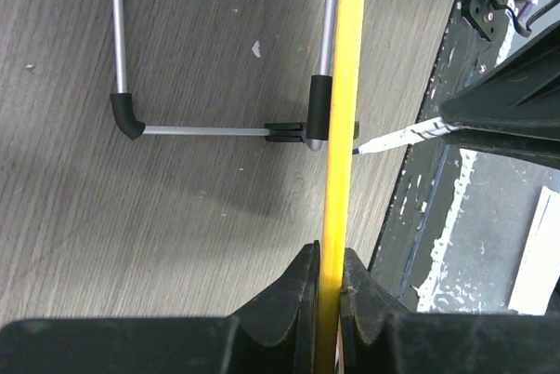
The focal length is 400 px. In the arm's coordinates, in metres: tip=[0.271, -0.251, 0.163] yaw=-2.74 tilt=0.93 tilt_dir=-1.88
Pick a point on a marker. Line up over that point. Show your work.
Marker: at (426, 130)
Going straight down, the gripper lands at: (177, 194)
Error right in the image ≈ 0.098 m
Error up in the image ≈ 0.042 m
Image right, in the arm's axes = (cos(yaw), sin(yaw)) = (cos(-2.74), sin(-2.74)) = (-0.920, -0.391)
Image up, in the arm's axes = (-sin(yaw), cos(yaw)) = (0.391, -0.920)
Move = error right × image right + error up × image up = 0.098 × (-0.920, -0.391) + 0.042 × (0.391, -0.920) = (-0.074, -0.077) m
Target = tip + move = (0.271, -0.251) + (-0.074, -0.077) = (0.197, -0.328) m
Distance to move = √((-0.074)² + (-0.077)²) = 0.107 m
Lined up before the move (within 0.02 m)? 0.107 ≥ 0.02, so no
